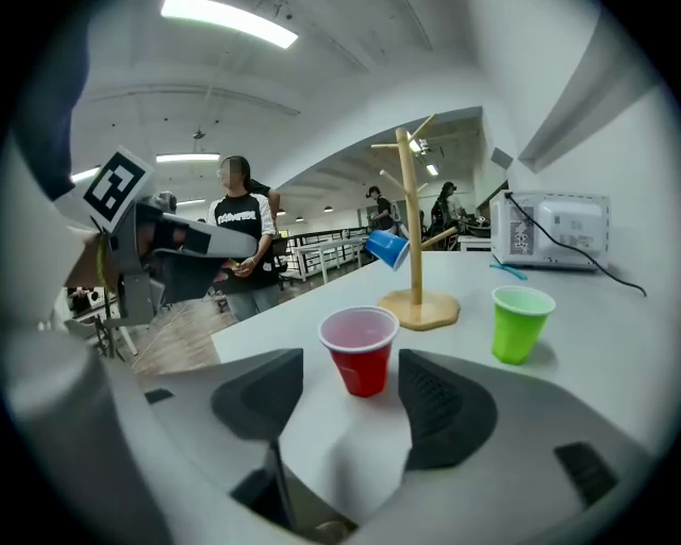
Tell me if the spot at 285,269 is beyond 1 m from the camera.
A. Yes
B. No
A
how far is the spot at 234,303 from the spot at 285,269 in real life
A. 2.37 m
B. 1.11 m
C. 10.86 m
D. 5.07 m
A
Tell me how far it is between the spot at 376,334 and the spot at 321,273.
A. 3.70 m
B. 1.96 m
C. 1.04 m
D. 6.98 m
A
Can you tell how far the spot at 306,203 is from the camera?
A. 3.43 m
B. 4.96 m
B
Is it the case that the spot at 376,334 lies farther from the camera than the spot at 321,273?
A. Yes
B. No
B
